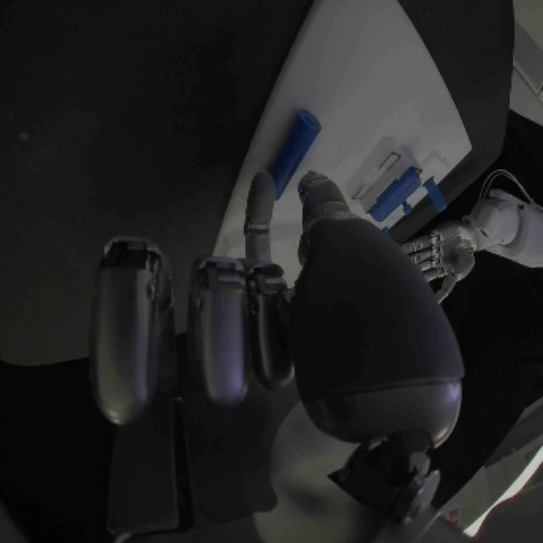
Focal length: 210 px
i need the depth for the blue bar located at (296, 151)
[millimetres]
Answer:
117 mm
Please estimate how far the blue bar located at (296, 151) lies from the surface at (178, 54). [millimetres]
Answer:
78 mm
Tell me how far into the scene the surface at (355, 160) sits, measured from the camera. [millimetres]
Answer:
160 mm
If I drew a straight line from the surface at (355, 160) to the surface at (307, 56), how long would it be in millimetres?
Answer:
97 mm
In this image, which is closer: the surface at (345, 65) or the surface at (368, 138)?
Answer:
the surface at (345, 65)
